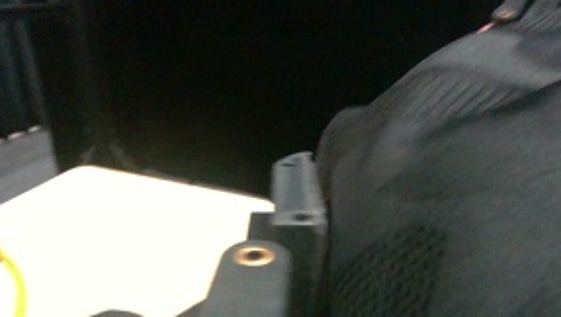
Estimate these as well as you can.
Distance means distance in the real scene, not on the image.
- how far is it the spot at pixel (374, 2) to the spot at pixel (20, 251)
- Close to 0.798 m.
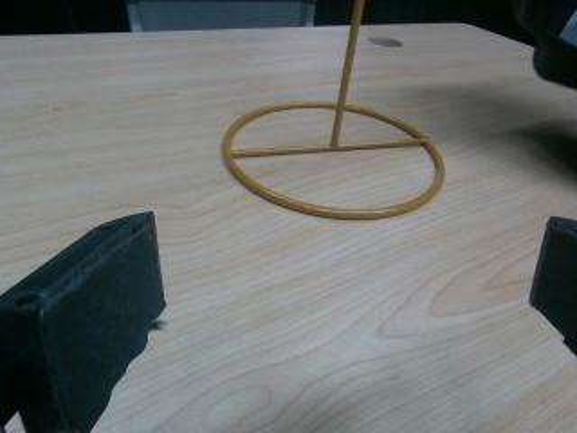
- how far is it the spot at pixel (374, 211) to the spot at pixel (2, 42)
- Close to 0.436 m.
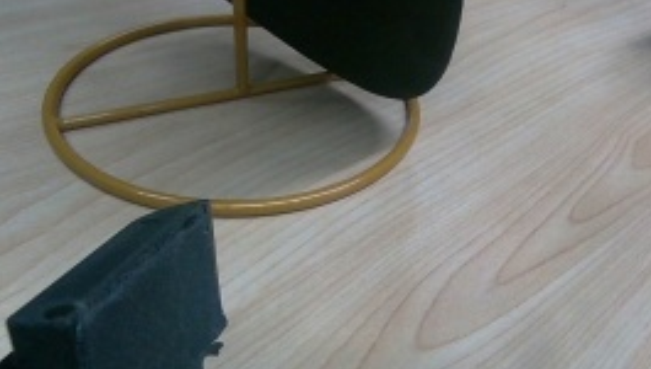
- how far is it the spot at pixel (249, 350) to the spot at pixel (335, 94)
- Close to 0.143 m.
